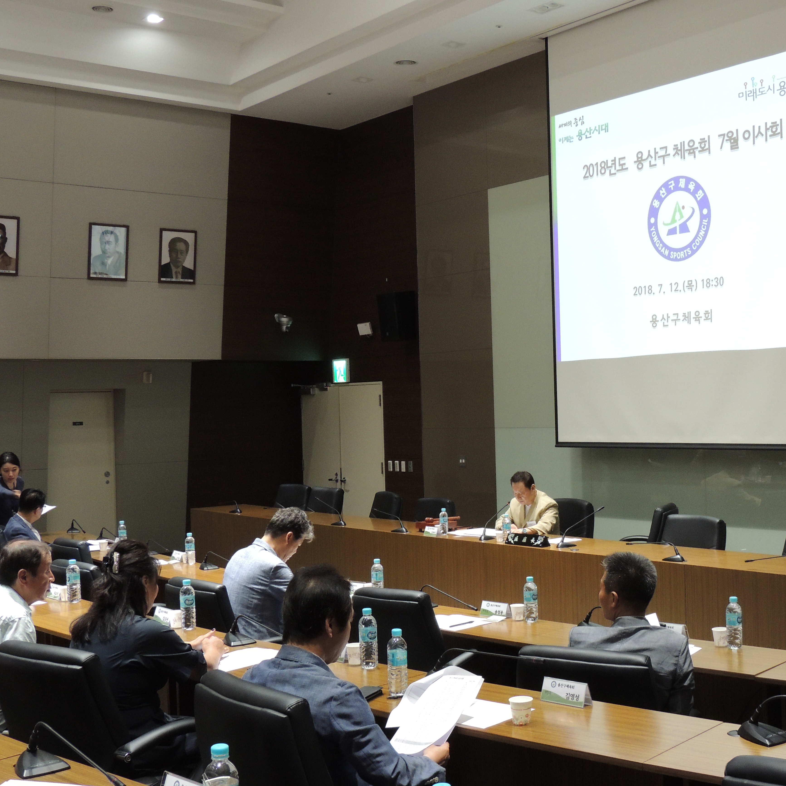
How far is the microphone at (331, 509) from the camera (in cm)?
1085.1
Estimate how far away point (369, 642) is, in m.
4.41
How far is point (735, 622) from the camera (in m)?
5.01
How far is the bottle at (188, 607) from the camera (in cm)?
524.4
